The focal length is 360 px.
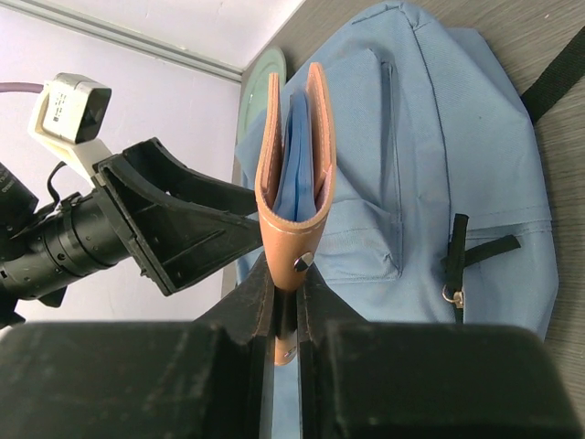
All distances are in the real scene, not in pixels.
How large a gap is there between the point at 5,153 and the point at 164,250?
2.133 feet

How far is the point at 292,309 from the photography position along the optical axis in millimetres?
114

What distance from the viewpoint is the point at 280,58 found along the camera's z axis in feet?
2.081

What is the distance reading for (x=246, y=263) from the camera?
0.398 m

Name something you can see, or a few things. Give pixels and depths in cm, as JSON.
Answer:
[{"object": "brown notebook", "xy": [294, 146], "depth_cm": 9.8}]

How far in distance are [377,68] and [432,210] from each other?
12.1 centimetres

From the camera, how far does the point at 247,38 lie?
78.8 cm

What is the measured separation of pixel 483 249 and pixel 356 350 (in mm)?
216

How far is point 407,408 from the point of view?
29 millimetres

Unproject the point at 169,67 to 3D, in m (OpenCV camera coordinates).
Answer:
(-0.295, -0.360, 0.844)

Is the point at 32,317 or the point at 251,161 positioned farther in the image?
the point at 32,317

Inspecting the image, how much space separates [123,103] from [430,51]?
2.380 feet

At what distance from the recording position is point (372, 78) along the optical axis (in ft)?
0.924

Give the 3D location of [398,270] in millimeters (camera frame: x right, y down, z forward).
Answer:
(71, 35, 242)

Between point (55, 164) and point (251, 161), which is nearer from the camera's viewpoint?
point (251, 161)

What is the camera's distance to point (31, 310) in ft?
2.241

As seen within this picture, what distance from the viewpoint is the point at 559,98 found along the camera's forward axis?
24.3cm

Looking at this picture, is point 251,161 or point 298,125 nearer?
point 298,125
